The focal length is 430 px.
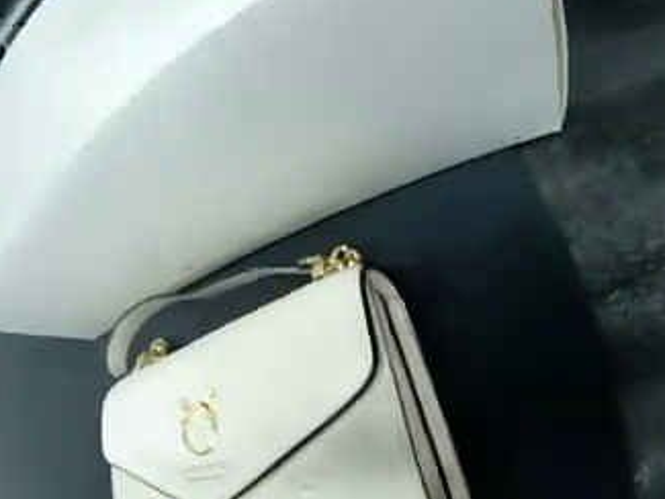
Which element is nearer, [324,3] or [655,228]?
[324,3]

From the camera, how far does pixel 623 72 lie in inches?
7.50

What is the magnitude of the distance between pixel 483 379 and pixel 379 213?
10.4 centimetres

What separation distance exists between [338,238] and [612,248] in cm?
14.6

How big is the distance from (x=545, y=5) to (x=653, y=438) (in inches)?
7.36

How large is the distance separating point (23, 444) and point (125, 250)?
38.9 centimetres

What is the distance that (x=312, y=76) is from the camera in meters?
0.155

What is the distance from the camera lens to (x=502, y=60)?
157 millimetres

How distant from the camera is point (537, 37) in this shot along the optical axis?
0.472ft

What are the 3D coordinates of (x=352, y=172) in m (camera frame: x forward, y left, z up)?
(0.217, -0.010, 0.039)

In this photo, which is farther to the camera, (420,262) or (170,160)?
(420,262)

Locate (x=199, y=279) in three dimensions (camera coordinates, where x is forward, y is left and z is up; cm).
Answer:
(28.8, 9.1, -1.8)

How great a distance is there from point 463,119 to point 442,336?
10.5 cm

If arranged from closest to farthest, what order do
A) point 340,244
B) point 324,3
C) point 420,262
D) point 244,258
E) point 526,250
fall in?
point 324,3 → point 526,250 → point 420,262 → point 340,244 → point 244,258

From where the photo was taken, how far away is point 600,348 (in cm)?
16.7

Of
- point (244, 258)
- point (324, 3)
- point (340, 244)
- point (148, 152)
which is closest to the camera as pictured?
point (324, 3)

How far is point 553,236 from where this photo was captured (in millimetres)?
191

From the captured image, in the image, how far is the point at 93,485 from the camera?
310 millimetres

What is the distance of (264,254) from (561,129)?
0.187 metres

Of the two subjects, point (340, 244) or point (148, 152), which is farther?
point (340, 244)

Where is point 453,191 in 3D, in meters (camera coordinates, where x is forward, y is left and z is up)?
(0.221, -0.062, 0.032)

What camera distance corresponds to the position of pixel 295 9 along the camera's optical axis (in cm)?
12.6

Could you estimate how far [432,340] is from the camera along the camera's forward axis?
20.6 centimetres
